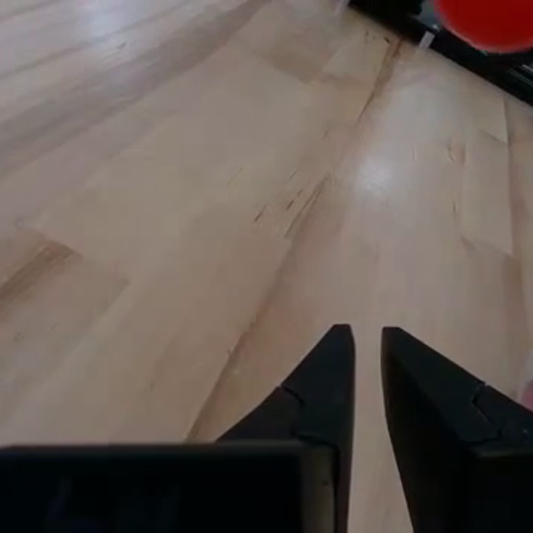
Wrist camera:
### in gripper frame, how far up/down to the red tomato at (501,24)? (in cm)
Up 8.1 centimeters.

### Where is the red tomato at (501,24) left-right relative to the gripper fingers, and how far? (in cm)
Right 5.4 centimeters.

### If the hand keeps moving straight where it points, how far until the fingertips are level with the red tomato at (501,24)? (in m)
0.100 meters.

